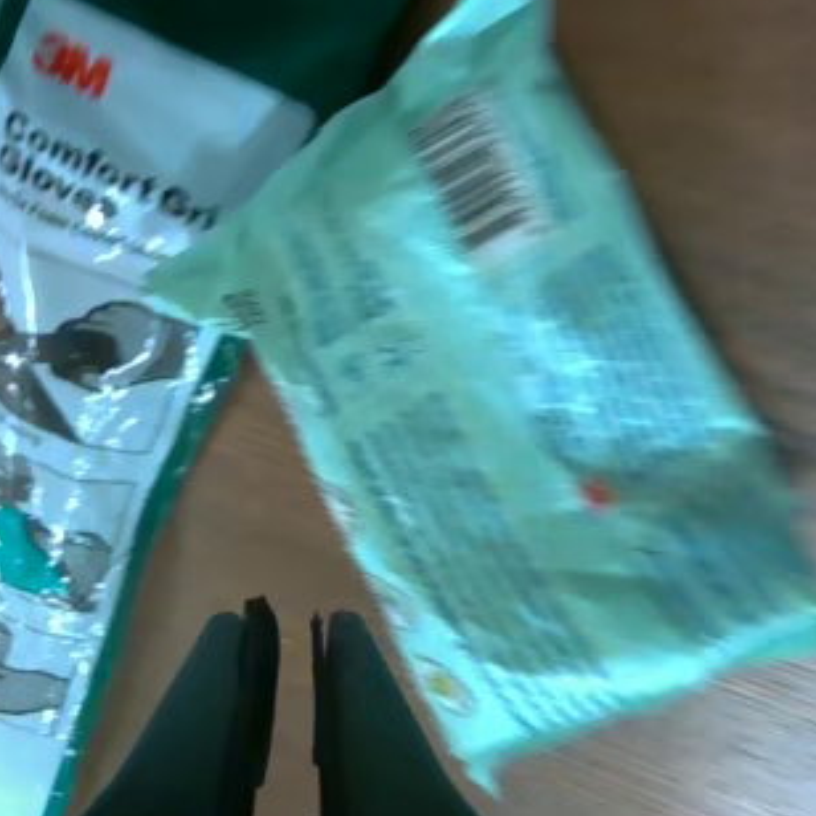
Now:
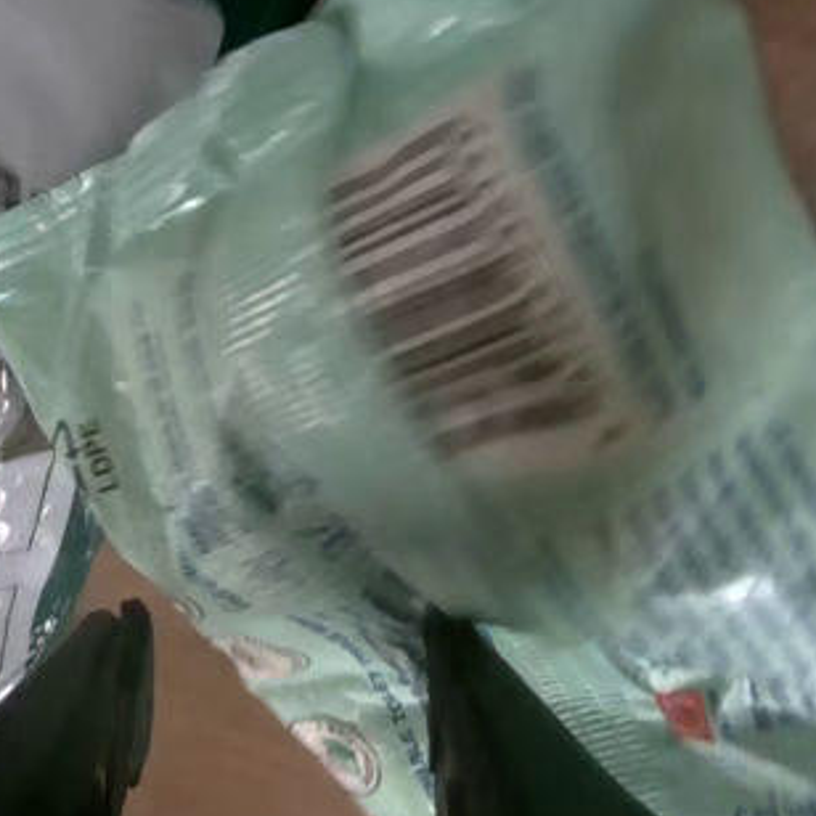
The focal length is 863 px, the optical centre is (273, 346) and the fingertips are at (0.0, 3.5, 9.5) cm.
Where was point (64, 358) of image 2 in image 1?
[233, 264]
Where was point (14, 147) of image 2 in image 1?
[190, 178]
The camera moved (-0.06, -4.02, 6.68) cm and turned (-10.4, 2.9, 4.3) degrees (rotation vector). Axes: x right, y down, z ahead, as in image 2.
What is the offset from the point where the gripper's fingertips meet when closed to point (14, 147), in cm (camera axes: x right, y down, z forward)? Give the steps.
Same point in image 1: (190, 178)
Lens distortion: small
Corrected for the turn = (190, 178) rotated by (10.4, -2.9, -4.3) degrees = (121, 15)
Disparity in y = 15 - 147 = -132 px
Pixels from centre = 15 - 346 = -331 px
Depth = (focal length · move down - pixels from centre · move ahead) / disparity = (863 · (-4.02) - (-331) · 6.68) / (-132) = (-3469.26 - (-2211.08)) / (-132) = -1258.18 / (-132) = 9.5 cm
Right of the camera = (x - centre x) · depth / focal length = (14 - 273) · 9.5 / 863 = -2.9 cm
Down from the camera = (y - centre y) · depth / focal length = (147 - 346) · 9.5 / 863 = -2.2 cm
From the fingertips = (right, down, depth) - fingertips = (-2.9, -2.2, 9.5) - (0.0, 3.5, 9.5) = (-2.9, -5.7, 0.0) cm
Between the fingers? no
